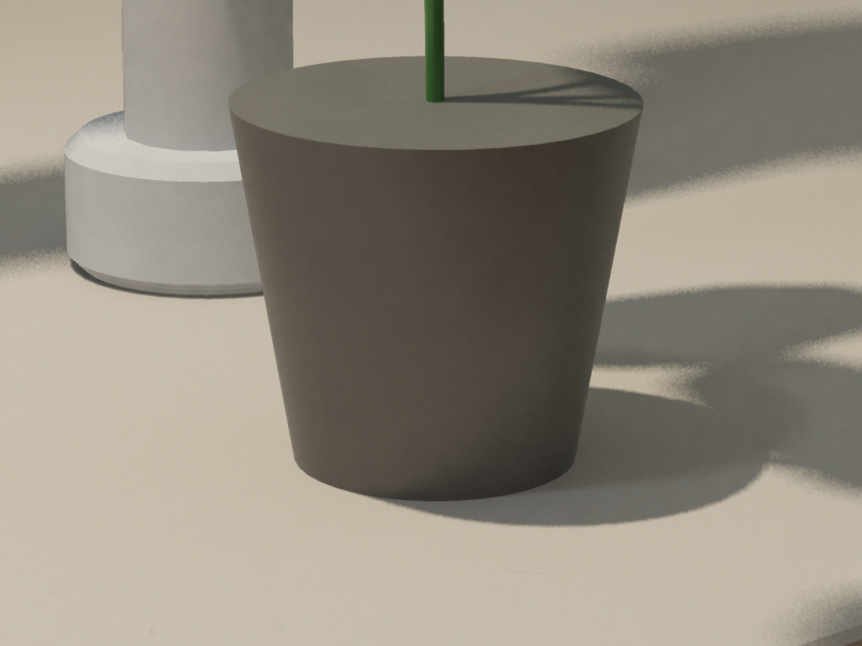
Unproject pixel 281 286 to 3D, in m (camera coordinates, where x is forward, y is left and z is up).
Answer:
(0.723, 0.032, 0.008)

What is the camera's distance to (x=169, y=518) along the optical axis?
71.5 cm

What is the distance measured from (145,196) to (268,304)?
0.457 feet

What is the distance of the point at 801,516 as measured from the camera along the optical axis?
2.353 feet

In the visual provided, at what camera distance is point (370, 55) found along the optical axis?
1151mm

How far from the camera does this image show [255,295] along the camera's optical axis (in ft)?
2.87

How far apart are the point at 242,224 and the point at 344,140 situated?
0.566 feet

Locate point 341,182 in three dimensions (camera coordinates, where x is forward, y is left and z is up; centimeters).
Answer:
(69.8, 1.8, 2.9)

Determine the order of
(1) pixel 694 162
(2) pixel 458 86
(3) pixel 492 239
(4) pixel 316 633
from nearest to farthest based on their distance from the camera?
(4) pixel 316 633 < (3) pixel 492 239 < (2) pixel 458 86 < (1) pixel 694 162

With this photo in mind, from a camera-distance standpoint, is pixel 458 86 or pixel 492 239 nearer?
pixel 492 239

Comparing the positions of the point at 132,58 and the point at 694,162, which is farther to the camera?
the point at 694,162

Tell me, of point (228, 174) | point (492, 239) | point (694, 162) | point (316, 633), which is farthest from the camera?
point (694, 162)

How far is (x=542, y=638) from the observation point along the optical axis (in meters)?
0.65

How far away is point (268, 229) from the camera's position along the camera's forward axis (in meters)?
0.72

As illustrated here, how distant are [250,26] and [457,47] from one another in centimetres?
29.9

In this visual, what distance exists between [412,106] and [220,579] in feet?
0.37

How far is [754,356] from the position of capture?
826 millimetres

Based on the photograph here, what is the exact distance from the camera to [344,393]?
0.72m

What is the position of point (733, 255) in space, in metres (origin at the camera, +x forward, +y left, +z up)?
(0.913, -0.081, 0.018)

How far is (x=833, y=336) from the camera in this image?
2.760 feet

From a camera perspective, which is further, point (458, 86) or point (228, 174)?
point (228, 174)

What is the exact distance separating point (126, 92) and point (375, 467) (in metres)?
0.20

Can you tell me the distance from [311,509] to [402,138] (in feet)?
0.27
